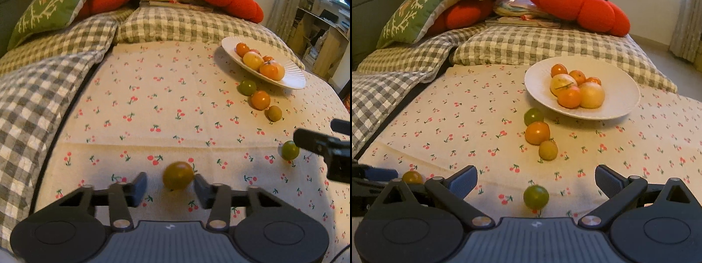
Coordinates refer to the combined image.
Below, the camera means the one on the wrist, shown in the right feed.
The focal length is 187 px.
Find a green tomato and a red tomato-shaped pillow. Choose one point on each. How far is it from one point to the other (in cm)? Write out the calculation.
Green tomato: pixel (535, 196), depth ≈ 18.6 cm
Red tomato-shaped pillow: pixel (577, 8), depth ≈ 43.5 cm
Difference across the image ≈ 41.1 cm
Depth difference = 43.5 - 18.6 = 24.9 cm
Total distance = sqrt(difference across the image^2 + depth difference^2) = sqrt(41.1^2 + 24.9^2) = 48.1 cm
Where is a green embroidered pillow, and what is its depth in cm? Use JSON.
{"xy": [414, 13], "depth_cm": 40.2}
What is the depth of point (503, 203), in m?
0.20
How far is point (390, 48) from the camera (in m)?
0.51
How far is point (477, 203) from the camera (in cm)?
19.6
